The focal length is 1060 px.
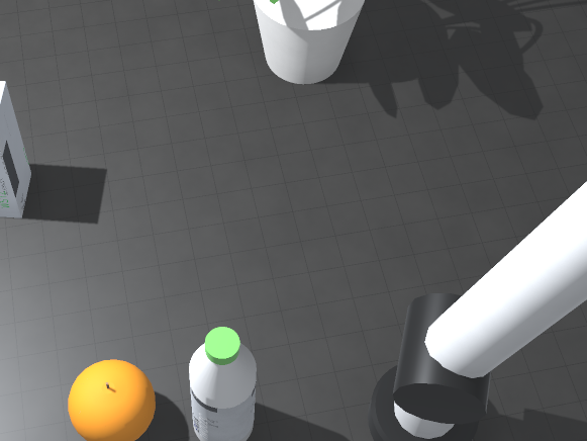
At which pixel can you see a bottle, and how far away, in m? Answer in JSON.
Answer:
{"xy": [222, 390], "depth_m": 0.934}

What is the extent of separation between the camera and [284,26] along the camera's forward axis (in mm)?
1189

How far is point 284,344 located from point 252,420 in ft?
0.351

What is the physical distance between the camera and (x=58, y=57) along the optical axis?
4.263 feet

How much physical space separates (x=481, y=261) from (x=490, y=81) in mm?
257

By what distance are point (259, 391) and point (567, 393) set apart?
12.40 inches

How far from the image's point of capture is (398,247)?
1.181 meters

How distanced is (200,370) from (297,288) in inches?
9.32

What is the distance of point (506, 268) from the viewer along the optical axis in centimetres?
79.3

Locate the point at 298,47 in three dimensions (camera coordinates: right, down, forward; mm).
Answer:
(6, -199, 1218)

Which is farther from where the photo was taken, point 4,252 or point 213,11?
point 213,11

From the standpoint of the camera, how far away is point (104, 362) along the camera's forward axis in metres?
1.020

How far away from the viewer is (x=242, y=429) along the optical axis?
102.0 centimetres

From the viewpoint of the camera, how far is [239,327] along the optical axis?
1.120m

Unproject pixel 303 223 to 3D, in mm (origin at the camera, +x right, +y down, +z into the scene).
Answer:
(11, 3, 1192)

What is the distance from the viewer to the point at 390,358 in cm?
111.0
